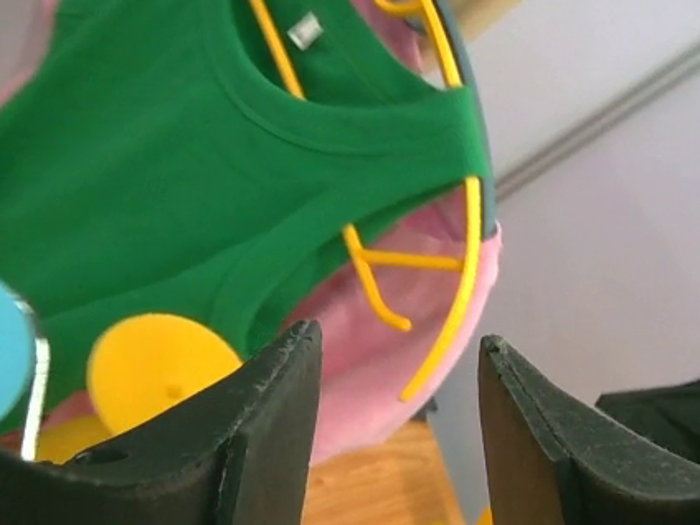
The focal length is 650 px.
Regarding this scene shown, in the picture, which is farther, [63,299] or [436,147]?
[63,299]

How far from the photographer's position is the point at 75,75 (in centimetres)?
45.1

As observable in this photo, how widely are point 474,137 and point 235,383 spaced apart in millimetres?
210

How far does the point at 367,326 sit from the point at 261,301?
58 millimetres

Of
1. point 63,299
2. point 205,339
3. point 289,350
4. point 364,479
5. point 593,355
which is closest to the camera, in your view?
point 289,350

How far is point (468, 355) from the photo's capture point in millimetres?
1009

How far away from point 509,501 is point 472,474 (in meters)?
0.918

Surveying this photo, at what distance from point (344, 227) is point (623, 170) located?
2.326 feet

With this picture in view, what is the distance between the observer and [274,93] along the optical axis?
1.156 ft

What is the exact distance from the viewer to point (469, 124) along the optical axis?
28.8 cm

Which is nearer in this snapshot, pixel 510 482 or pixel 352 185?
pixel 510 482

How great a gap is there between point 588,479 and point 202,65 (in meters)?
0.371

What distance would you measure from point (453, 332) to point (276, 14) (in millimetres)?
217

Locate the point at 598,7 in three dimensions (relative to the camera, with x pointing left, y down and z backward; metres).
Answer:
(-0.295, -0.303, -0.740)

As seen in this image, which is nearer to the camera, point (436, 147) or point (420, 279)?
point (436, 147)

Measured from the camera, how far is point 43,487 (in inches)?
1.69

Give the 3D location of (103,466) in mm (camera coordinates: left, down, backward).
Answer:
(26, 22, -70)

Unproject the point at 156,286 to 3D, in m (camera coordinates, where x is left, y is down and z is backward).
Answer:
(0.105, 0.013, -0.360)

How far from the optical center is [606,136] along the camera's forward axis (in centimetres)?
92.1

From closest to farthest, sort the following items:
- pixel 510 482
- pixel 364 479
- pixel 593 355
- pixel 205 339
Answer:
pixel 510 482 < pixel 205 339 < pixel 364 479 < pixel 593 355

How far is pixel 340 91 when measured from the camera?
1.147 feet

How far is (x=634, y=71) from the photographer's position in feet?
2.857

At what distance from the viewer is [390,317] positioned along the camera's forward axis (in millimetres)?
301
